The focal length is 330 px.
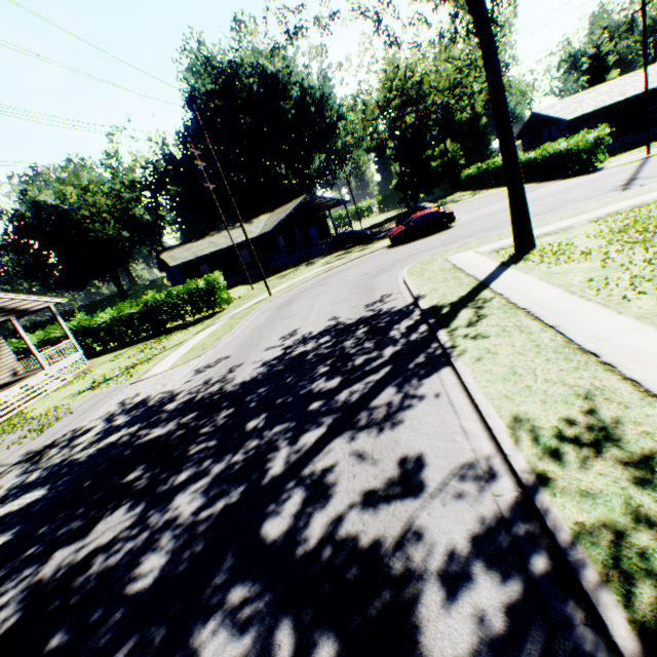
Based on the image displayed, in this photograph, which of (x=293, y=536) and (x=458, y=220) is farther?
(x=458, y=220)

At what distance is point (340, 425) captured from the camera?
635 centimetres

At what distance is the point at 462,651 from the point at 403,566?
0.87m

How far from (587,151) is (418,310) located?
2676 cm

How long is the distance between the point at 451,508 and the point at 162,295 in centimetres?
2519

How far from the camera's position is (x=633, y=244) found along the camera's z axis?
31.0 ft

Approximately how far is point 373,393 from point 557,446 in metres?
3.44

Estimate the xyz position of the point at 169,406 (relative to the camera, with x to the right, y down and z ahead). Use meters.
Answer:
(-4.96, 2.42, 10.27)

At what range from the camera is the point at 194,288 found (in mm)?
23719

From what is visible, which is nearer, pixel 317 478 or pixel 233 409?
pixel 317 478

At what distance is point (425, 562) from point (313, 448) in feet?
9.14

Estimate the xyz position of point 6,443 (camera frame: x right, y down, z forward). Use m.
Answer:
(-12.22, 4.38, 12.47)

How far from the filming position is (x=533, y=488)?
3.79 m

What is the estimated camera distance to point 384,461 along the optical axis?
201 inches

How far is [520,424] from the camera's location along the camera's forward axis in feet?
15.5

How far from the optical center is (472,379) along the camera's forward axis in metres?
6.10

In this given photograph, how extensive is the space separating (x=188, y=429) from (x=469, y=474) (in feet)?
22.2

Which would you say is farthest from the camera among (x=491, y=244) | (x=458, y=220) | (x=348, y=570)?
(x=458, y=220)

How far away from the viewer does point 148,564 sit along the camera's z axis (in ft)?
15.7

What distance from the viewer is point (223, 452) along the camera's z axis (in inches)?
270

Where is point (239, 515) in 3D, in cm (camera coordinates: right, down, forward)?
(-137, 289, 507)

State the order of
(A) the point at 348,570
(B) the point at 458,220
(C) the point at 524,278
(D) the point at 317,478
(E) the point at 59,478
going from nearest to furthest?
(A) the point at 348,570 < (D) the point at 317,478 < (E) the point at 59,478 < (C) the point at 524,278 < (B) the point at 458,220

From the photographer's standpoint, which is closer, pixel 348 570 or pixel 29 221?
pixel 348 570
